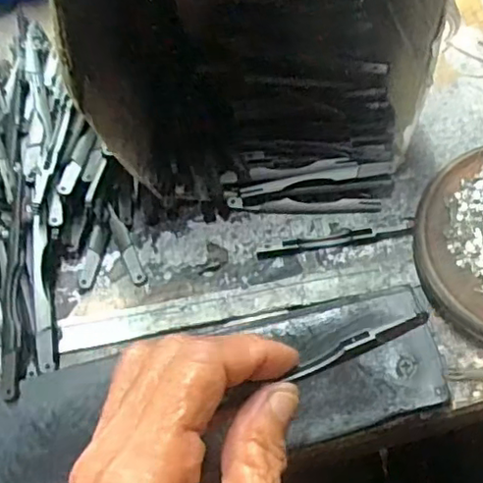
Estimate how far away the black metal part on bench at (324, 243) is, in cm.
30.8
